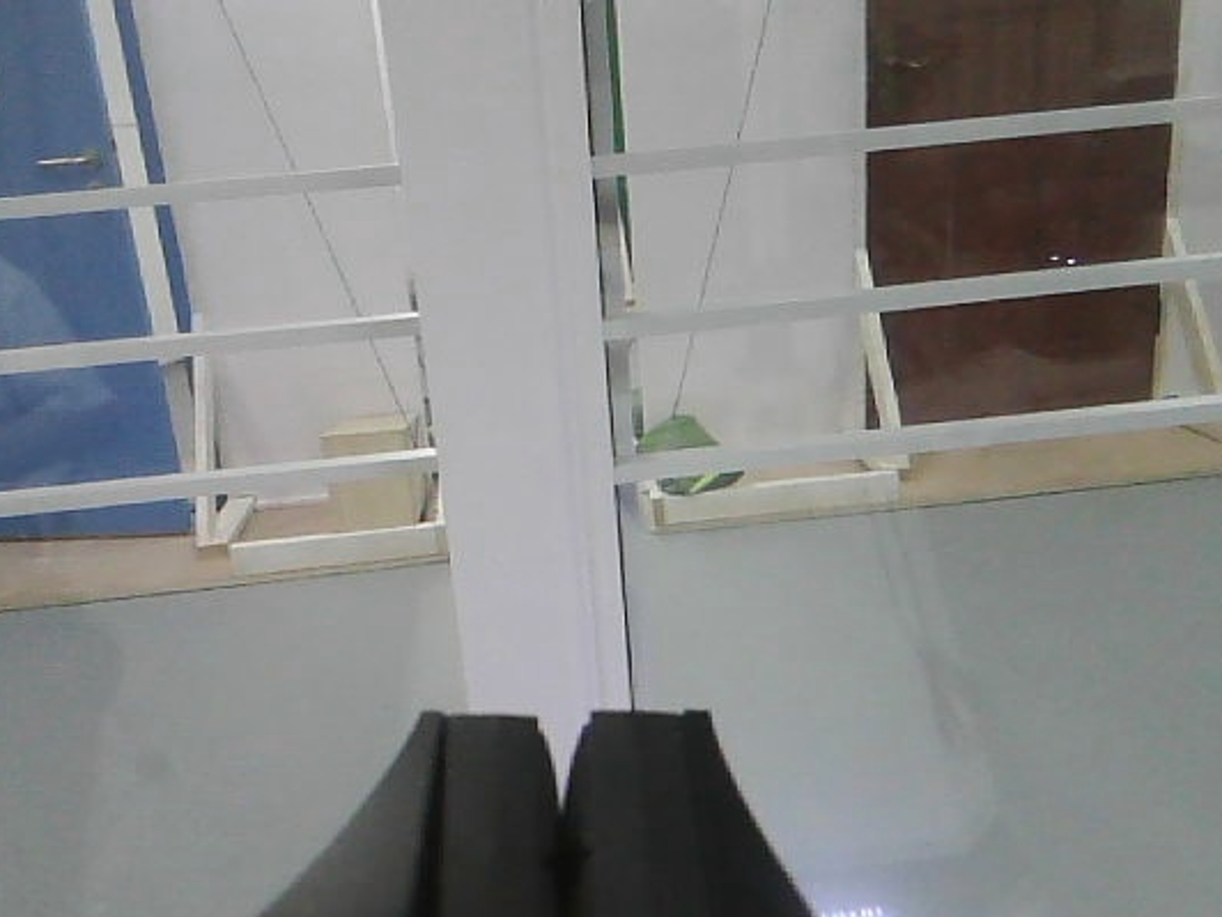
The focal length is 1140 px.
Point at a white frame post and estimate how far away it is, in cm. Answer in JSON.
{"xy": [485, 74], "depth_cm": 42.5}
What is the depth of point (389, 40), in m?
0.418
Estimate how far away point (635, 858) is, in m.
0.086
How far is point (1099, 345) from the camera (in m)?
0.513
